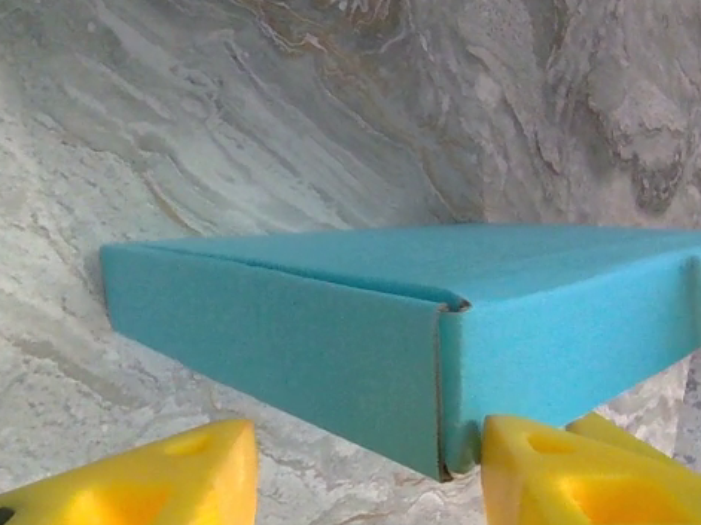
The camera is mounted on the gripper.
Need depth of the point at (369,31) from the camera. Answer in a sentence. Its depth is about 24.1 centimetres.
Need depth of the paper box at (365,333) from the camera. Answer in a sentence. Its depth is about 9.8 centimetres.
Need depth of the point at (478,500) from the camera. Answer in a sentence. Its depth is about 35.0 centimetres.
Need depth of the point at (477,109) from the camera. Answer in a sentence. Its depth is about 29.9 centimetres.
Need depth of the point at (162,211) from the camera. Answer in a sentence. Its depth is about 19.0 centimetres.
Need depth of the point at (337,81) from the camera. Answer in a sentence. Its depth is about 23.3 centimetres.
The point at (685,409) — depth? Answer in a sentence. The depth is 68.8 centimetres.
